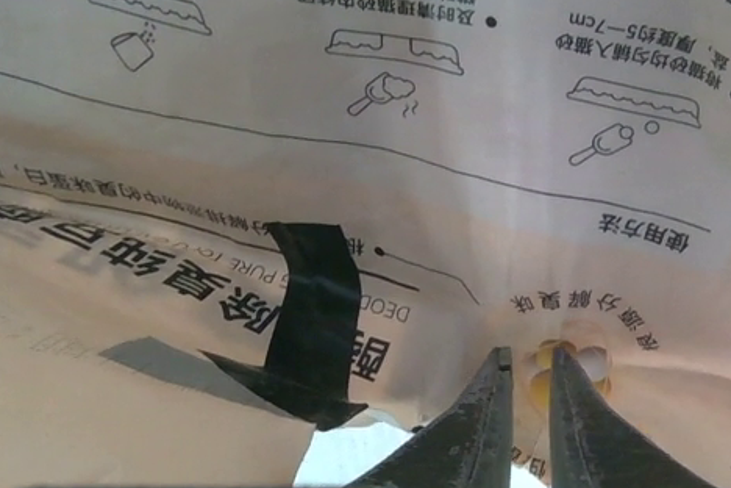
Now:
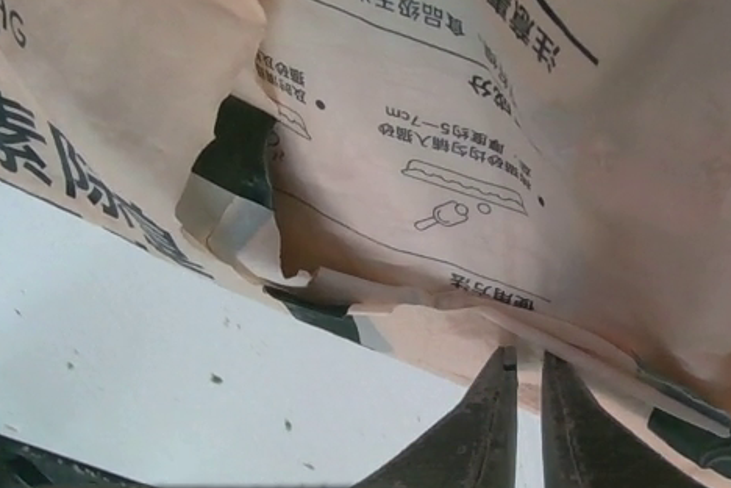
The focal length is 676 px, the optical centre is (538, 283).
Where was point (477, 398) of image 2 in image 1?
on the gripper
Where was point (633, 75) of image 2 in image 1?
out of view
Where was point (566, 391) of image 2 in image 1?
on the gripper
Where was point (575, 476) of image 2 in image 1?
on the gripper
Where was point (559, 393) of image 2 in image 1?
on the gripper
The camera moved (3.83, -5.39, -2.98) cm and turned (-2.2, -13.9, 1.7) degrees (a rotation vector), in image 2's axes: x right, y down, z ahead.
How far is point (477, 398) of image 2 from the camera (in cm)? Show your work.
Match in image 1: it moves with the camera, so can't triangulate
Estimated depth: about 11.2 cm
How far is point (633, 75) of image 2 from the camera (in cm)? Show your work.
Match in image 1: out of view, so can't triangulate
Estimated depth: about 10.2 cm
